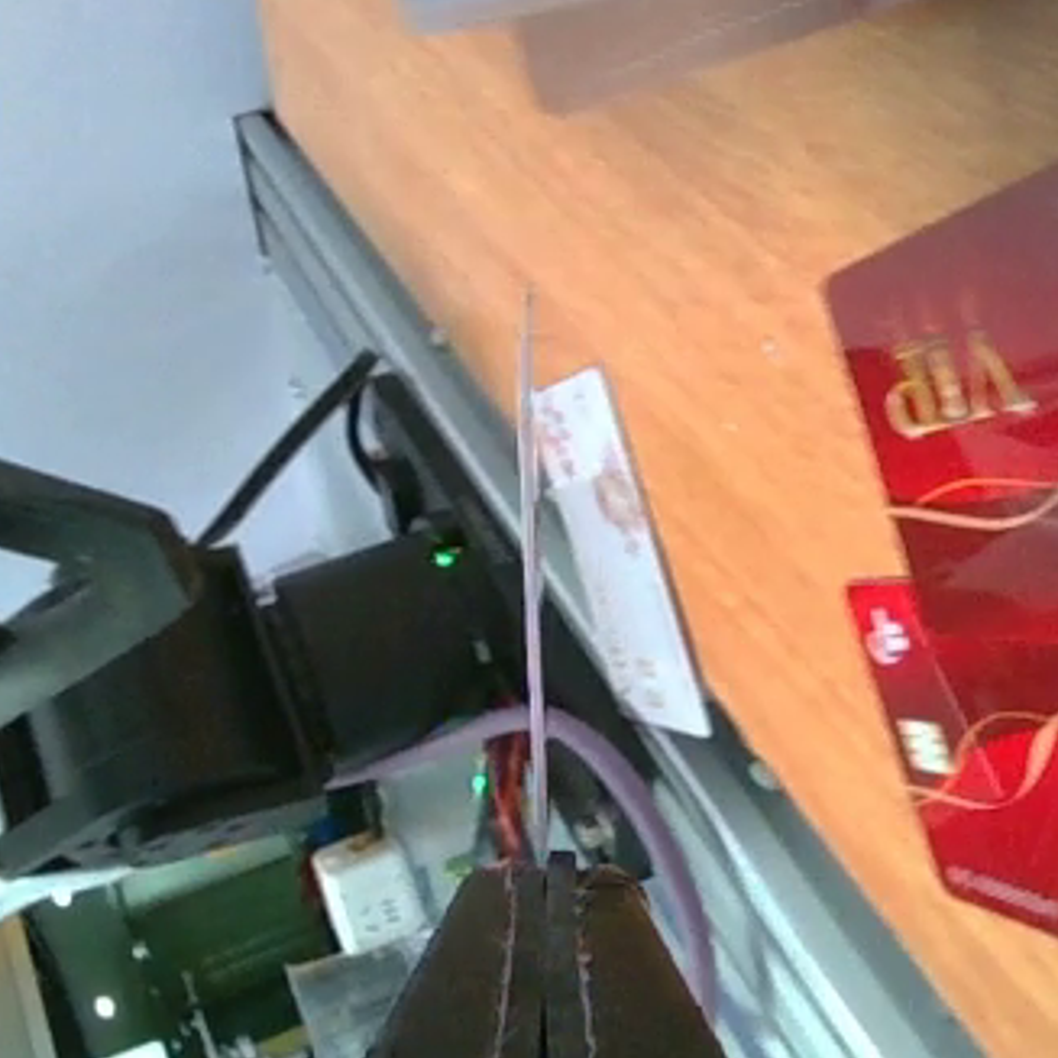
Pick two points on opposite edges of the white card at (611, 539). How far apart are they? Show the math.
Real size ~ 8.6 cm
Endpoints: (560, 382), (673, 730)
Size in pixels = sqrt((673 - 560)**2 + (730 - 382)**2) = 366 px
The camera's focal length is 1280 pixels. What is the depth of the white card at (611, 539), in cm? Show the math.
Distance from the camera = focal length * real size / size in pixels = 1280 * 8.6 / 366 = 30.1 cm
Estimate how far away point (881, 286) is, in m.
0.171
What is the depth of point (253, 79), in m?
0.595
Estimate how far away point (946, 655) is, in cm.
18.4
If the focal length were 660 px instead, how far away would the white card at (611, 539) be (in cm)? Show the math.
Distance from the camera = focal length * real size / size in pixels = 660 * 8.6 / 366 = 15.5 cm
